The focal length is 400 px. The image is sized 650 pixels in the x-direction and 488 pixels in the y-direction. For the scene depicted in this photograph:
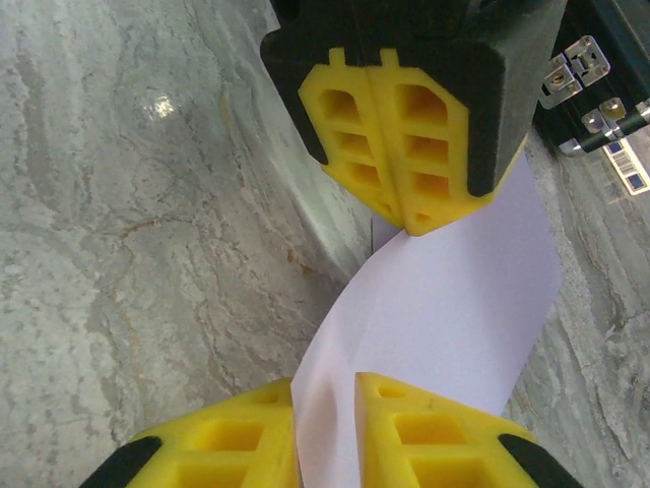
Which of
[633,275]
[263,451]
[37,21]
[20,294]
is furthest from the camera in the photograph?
[633,275]

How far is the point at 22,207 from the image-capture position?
99 millimetres

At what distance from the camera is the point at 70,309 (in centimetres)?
9.8

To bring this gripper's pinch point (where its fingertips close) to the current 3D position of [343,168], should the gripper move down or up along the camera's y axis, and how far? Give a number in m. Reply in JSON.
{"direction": "up", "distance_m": 0.056}

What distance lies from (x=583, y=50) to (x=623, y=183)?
16.9 cm

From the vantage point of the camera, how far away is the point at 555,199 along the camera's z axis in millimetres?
266

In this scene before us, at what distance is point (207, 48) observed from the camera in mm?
149

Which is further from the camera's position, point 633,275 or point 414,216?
point 633,275

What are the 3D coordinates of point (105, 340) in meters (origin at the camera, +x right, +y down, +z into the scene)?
(-0.056, 0.024, 0.100)

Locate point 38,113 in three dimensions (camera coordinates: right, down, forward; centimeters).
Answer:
(-8.0, -3.6, 10.9)

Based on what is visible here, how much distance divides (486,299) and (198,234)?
4.85 inches

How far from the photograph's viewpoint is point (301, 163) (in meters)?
0.154

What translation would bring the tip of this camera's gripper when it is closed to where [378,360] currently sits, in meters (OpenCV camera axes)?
(0.016, 0.002, 0.036)

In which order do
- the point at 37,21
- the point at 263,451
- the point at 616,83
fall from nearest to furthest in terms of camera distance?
the point at 263,451 → the point at 37,21 → the point at 616,83

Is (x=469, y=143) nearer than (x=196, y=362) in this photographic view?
Yes

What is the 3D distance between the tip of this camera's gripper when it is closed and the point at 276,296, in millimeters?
44

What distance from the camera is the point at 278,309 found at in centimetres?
12.8

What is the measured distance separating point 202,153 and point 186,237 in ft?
0.102

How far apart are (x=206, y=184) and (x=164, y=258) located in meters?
0.029

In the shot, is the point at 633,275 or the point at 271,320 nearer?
the point at 271,320

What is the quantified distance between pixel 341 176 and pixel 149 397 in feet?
0.252

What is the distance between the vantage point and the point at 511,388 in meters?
0.177

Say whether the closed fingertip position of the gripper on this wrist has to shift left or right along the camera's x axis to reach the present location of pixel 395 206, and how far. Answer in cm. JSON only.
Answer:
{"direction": "right", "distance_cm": 1.8}

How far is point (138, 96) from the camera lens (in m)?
0.127

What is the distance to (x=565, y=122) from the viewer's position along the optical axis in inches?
10.30

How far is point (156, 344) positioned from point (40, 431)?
0.098 feet

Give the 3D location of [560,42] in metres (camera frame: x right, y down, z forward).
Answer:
(0.147, -0.127, 0.247)
